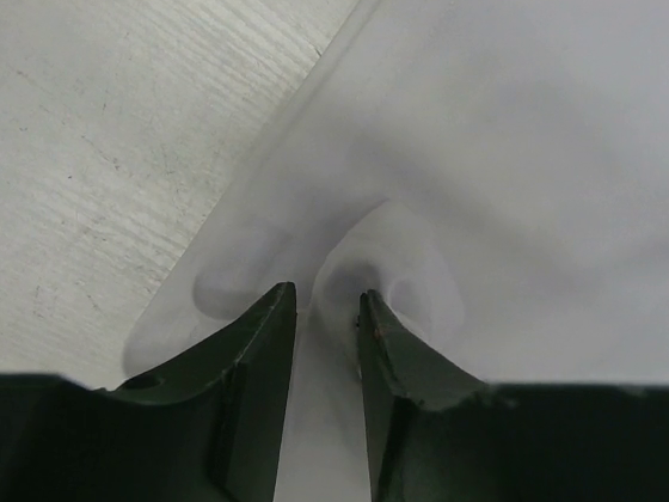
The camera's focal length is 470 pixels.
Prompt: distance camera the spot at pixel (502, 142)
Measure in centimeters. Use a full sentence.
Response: The distance from the camera to the spot at pixel (502, 142) comes out to 15.7cm.

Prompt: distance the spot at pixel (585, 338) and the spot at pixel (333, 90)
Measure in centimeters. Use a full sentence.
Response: The straight-line distance between the spot at pixel (585, 338) and the spot at pixel (333, 90) is 13.2cm.

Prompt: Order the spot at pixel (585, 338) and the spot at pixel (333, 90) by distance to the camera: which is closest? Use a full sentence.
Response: Comparing the spot at pixel (585, 338) and the spot at pixel (333, 90), the smaller distance from the camera belongs to the spot at pixel (333, 90).

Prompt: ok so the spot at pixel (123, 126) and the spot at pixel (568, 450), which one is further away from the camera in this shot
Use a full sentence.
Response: When the spot at pixel (123, 126) and the spot at pixel (568, 450) are compared by camera distance, the farther is the spot at pixel (123, 126).

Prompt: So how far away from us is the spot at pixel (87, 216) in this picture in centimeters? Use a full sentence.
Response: Looking through the camera, the spot at pixel (87, 216) is about 15.3cm away.

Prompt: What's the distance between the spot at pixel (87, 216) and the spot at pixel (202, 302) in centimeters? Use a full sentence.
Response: Measured point to point, the spot at pixel (87, 216) and the spot at pixel (202, 302) are 4.6cm apart.

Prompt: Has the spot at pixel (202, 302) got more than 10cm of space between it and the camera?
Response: Yep.

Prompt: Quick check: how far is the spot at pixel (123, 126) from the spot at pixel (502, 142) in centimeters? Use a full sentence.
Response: From the spot at pixel (123, 126) to the spot at pixel (502, 142) it is 12.3cm.

